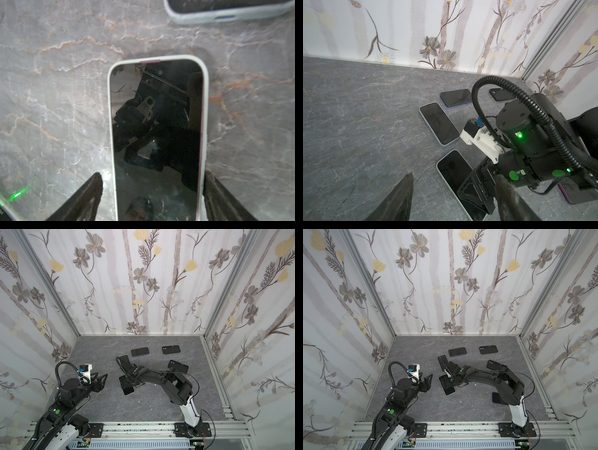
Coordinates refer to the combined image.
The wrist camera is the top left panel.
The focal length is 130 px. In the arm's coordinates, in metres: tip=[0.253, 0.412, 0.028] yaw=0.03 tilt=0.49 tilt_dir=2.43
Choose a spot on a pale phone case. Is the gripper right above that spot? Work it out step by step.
Pale phone case: pixel (205, 93)
Spot straight below the gripper: (152, 175)
Offset right in the picture ≈ 0.036 m
Offset up in the picture ≈ 0.060 m
Picture right, in the arm's axes = (cos(yaw), sin(yaw)) = (cos(0.03), sin(0.03)) = (1.000, 0.030)
Picture up, in the arm's axes = (-sin(yaw), cos(yaw)) = (-0.030, 1.000)
Move = offset right × picture right + offset up × picture up = 0.036 × (1.000, 0.030) + 0.060 × (-0.030, 1.000) = (0.034, 0.061) m
New position = tip + move = (0.253, 0.412) + (0.034, 0.061) = (0.287, 0.473) m
Distance to move = √(0.034² + 0.061²) = 0.070 m
Lined up (within 0.02 m)? 0.070 ≥ 0.02, so no
